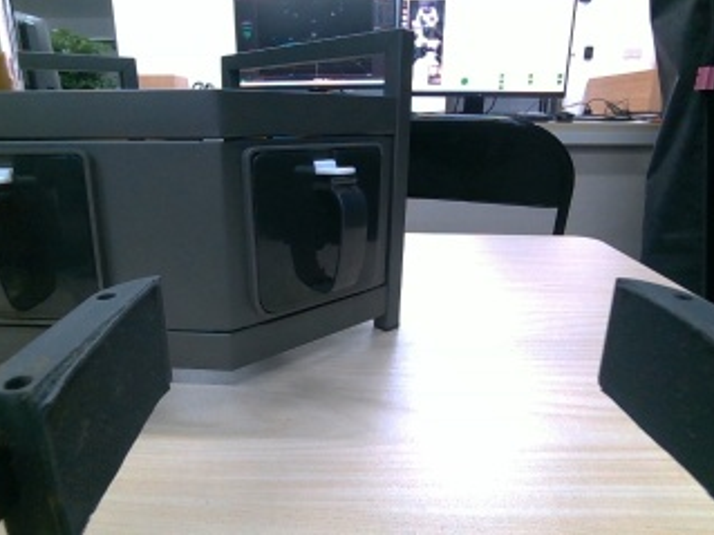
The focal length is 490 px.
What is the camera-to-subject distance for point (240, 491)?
173 millimetres

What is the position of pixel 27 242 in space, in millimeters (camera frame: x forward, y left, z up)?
(214, 149, 11)

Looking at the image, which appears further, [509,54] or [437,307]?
[509,54]

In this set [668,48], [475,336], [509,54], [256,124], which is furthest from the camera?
[509,54]

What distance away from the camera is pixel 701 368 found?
0.252 feet

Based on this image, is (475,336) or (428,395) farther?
(475,336)

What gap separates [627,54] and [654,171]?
2.266 meters

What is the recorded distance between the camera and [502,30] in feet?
5.660

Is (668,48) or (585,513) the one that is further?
(668,48)

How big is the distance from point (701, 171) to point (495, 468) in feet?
4.458

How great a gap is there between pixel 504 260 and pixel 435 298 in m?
0.141

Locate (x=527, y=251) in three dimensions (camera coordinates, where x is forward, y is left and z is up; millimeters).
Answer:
(516, -177, 16)

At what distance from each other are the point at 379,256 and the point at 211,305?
10.2 centimetres

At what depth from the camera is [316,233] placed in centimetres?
23.9

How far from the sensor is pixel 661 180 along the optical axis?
1300mm

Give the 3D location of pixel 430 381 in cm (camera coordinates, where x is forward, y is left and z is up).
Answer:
(25.3, -3.8, -5.9)

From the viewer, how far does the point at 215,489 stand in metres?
0.173

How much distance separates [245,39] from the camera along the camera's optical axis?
6.018 feet

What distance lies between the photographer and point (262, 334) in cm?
23.3

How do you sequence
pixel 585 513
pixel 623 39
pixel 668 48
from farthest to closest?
pixel 623 39 → pixel 668 48 → pixel 585 513

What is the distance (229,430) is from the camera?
0.208 m

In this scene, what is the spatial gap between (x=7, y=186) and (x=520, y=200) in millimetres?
954

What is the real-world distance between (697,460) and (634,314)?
25 mm
